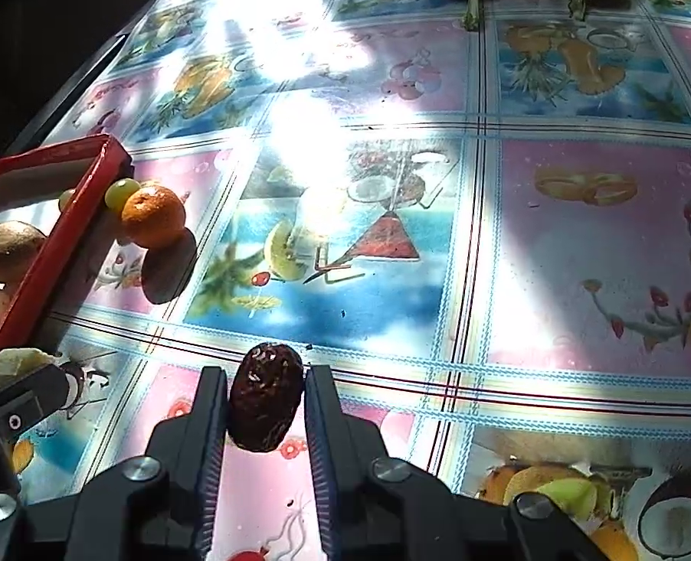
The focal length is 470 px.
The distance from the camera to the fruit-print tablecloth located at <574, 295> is 18.0 cm.
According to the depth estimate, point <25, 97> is 159.1 cm from the camera.
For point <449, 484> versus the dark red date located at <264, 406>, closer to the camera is the dark red date located at <264, 406>.
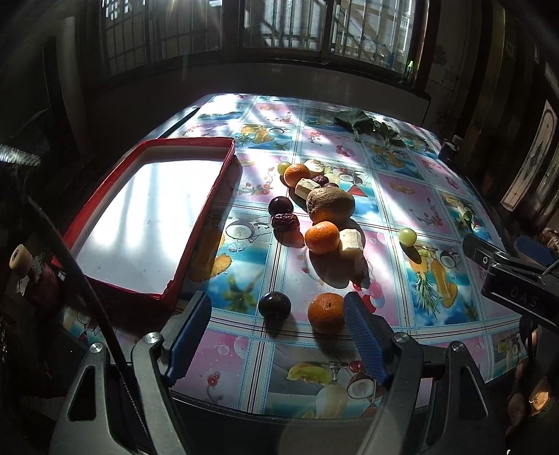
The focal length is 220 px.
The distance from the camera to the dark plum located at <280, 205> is 25.3 cm.
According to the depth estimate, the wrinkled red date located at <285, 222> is 24.0 cm from the camera.
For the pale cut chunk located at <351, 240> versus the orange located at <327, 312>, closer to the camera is the orange.
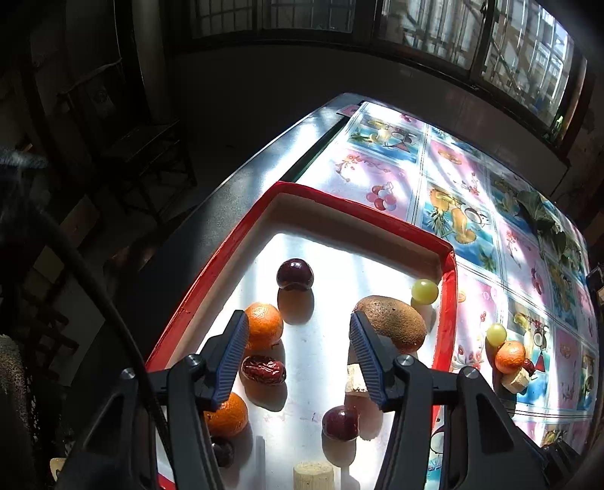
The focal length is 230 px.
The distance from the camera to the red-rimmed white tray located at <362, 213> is 22.6 cm.
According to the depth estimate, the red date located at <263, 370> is 14.3 cm from the camera.
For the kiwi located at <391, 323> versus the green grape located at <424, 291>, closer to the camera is the kiwi.
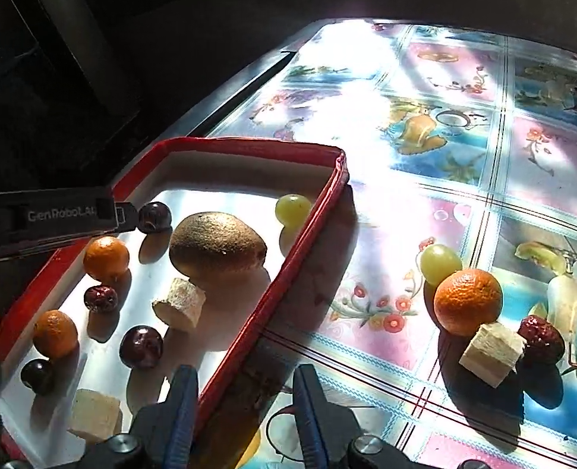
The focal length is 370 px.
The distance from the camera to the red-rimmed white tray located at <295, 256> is 20.3 cm.
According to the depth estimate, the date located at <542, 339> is 14.2 cm from the camera.
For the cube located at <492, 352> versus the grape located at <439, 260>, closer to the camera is the cube.
